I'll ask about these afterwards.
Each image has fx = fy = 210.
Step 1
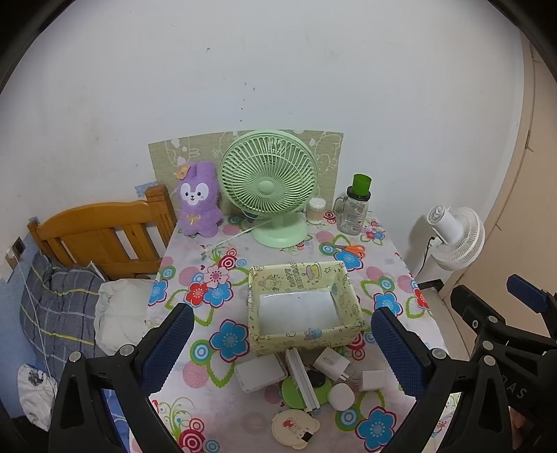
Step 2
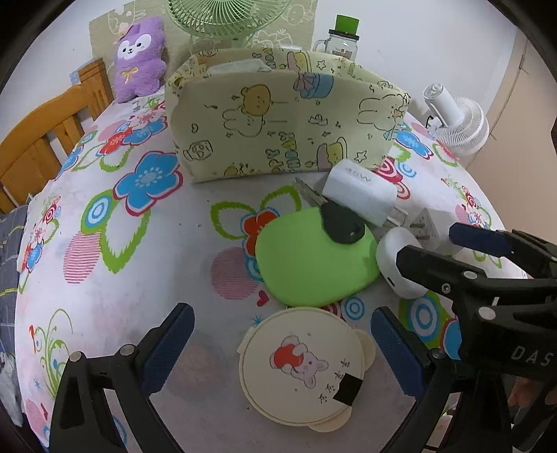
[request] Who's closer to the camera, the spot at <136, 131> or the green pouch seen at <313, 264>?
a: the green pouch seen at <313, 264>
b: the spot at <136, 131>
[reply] a
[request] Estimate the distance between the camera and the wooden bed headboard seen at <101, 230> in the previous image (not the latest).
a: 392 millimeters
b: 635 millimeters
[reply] b
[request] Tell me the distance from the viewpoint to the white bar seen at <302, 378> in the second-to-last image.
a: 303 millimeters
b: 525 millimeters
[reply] a
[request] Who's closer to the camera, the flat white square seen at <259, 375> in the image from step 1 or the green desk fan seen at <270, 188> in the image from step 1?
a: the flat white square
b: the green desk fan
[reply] a
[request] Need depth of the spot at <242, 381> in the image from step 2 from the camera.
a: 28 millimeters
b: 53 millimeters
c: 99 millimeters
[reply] c
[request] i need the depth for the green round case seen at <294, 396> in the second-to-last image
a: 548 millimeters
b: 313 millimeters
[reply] b
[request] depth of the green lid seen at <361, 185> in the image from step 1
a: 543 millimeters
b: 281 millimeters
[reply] a
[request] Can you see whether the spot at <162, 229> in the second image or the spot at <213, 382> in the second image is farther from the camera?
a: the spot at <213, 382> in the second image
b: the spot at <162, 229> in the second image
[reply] b
